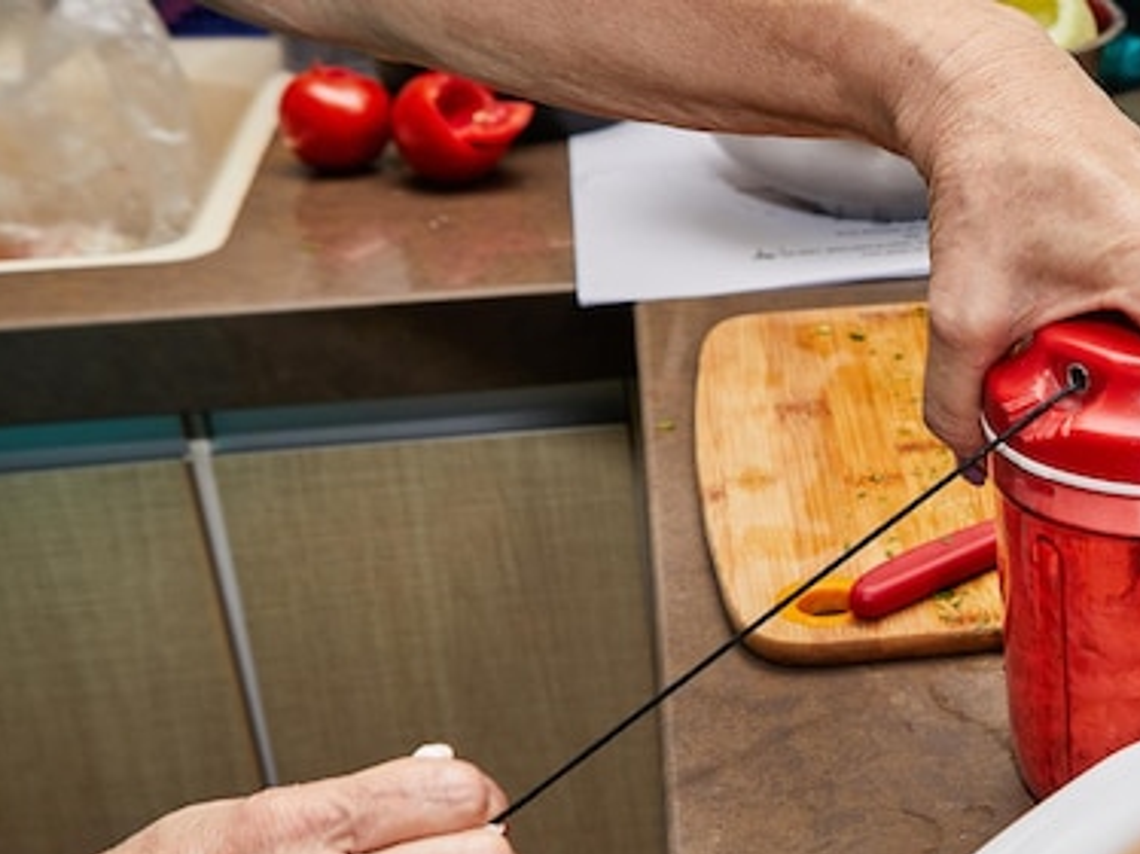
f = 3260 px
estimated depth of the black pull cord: 1.1 m
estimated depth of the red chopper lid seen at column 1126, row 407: 1.1 m
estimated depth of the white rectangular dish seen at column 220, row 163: 1.8 m
